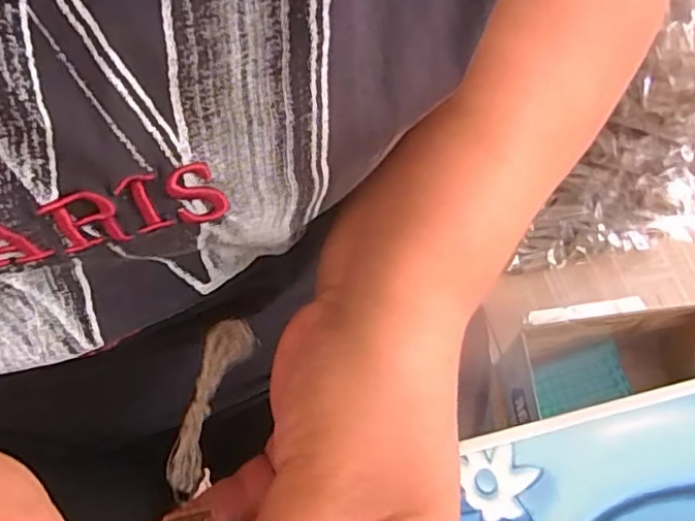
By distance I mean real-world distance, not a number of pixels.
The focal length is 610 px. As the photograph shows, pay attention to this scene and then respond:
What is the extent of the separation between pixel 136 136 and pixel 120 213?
24 millimetres

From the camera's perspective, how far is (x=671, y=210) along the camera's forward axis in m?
0.729

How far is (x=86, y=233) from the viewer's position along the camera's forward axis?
16.9 cm

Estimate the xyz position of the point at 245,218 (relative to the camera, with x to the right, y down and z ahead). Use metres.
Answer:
(-0.031, -0.012, 0.184)

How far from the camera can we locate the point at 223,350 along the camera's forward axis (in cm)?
23.4

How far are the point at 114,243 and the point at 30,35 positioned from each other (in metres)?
0.059

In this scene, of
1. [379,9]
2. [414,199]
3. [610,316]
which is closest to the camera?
[379,9]

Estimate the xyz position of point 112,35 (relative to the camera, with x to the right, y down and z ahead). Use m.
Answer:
(-0.054, -0.051, 0.141)

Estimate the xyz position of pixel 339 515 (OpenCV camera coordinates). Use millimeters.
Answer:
(-3, 70, 164)

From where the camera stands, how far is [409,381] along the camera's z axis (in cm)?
17.4

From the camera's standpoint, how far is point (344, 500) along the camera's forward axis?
0.164 meters

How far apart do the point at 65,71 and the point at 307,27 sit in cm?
5.7

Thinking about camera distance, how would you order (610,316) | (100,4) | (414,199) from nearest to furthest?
(100,4), (414,199), (610,316)

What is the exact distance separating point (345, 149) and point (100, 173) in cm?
6.7

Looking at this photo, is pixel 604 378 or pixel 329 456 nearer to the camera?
pixel 329 456

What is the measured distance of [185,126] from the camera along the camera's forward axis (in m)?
0.157

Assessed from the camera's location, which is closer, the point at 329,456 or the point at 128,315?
the point at 329,456

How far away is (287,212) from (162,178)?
42 millimetres

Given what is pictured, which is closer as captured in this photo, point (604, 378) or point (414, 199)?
point (414, 199)

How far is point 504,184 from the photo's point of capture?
0.679 ft

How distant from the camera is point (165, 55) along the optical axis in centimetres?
14.6

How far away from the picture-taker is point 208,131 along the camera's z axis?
0.159 metres

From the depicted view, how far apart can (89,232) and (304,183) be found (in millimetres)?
63
